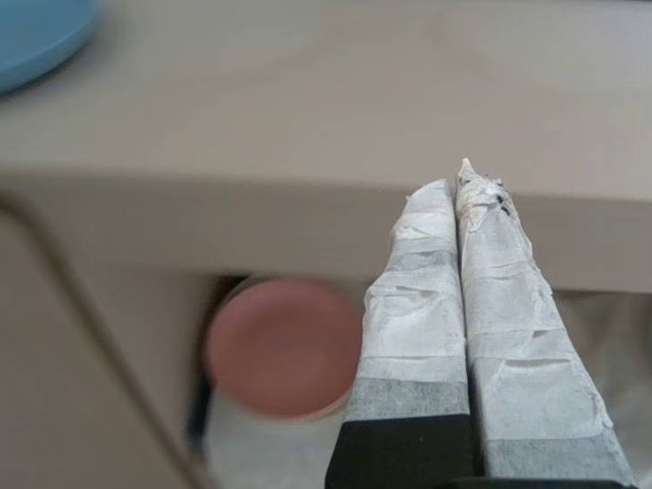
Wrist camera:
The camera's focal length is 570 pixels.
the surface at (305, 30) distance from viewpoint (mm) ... 457
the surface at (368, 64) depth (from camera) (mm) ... 419
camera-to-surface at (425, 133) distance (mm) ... 358
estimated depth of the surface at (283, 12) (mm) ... 477
